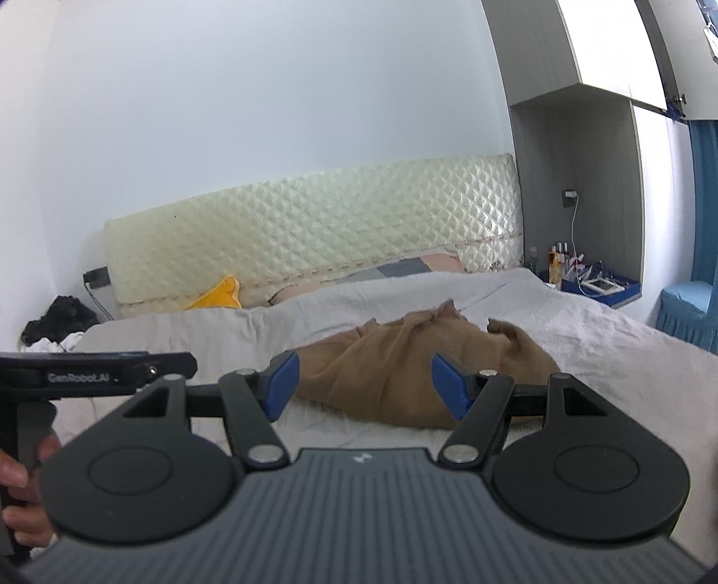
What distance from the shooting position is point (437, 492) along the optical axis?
47mm

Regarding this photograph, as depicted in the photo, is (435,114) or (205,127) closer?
(205,127)

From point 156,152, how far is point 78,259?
651 mm

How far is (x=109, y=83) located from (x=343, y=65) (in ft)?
3.69

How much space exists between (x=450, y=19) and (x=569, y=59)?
684 millimetres

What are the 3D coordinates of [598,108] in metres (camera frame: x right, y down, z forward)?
(1.158, -0.847, 1.186)

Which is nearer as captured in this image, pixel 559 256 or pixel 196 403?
pixel 196 403

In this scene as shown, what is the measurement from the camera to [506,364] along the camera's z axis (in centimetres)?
53.4

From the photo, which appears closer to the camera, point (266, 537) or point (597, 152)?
point (266, 537)

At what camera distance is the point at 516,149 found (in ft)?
4.66

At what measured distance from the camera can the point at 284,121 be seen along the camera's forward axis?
1.26 meters

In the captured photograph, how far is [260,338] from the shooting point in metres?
0.92

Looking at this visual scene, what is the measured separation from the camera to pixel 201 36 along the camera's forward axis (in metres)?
1.07

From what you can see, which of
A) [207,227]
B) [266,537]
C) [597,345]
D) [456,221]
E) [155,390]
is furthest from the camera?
[456,221]

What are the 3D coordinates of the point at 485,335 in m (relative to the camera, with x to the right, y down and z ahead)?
(0.227, 0.106, 0.592)

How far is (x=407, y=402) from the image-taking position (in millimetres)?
526

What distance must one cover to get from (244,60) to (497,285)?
1.38 metres

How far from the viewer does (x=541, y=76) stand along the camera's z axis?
1107mm

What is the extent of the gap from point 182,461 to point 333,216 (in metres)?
1.24

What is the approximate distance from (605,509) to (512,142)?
1.72 meters

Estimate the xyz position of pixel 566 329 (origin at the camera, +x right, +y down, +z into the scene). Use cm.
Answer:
(51.5, 12.7, 73.4)

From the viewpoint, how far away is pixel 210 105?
117.6 centimetres

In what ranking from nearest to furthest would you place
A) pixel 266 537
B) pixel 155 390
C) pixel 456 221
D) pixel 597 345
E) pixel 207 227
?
pixel 266 537 < pixel 155 390 < pixel 597 345 < pixel 207 227 < pixel 456 221
